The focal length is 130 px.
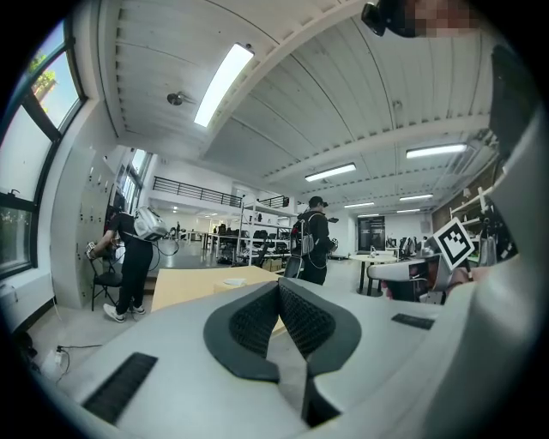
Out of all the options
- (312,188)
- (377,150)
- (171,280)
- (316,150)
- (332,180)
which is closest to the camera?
(171,280)

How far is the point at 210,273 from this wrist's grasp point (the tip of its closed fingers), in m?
1.15

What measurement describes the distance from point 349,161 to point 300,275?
2681 mm

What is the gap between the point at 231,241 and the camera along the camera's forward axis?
4.84 meters

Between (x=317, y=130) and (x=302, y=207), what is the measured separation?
344.8 centimetres

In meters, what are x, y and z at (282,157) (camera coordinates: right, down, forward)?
(0.148, -1.343, 2.684)

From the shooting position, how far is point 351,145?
1.98 metres

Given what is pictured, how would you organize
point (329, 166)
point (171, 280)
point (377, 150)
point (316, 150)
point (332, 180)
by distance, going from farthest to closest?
point (332, 180), point (329, 166), point (316, 150), point (377, 150), point (171, 280)

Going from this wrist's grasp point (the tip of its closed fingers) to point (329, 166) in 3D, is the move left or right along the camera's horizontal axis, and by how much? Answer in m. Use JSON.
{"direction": "right", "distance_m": 1.275}

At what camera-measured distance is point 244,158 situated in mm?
2767

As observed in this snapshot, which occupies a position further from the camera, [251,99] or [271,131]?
[271,131]

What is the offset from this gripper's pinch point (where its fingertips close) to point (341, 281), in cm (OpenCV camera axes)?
(166.4, 155.7, 278.1)

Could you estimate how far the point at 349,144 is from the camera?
1.99 m

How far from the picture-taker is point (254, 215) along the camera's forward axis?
2968 mm

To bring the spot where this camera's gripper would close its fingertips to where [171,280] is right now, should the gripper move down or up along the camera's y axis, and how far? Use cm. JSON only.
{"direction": "down", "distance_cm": 37.9}

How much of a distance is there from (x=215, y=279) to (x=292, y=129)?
2.28 m

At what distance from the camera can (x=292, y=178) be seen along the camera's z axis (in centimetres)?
369.0

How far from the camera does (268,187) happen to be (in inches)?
154.33

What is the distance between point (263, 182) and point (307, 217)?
2.60m

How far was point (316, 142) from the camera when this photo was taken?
2134 millimetres

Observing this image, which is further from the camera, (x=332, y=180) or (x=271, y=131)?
(x=332, y=180)

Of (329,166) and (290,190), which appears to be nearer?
(329,166)

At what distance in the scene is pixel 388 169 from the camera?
2.54m

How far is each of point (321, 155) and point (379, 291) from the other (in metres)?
3.02

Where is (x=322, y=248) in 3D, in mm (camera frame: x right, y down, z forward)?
(493, 320, 1320)

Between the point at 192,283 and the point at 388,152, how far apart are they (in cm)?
358.4

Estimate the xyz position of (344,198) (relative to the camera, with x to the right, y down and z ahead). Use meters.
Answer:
(2.862, -0.833, 5.016)
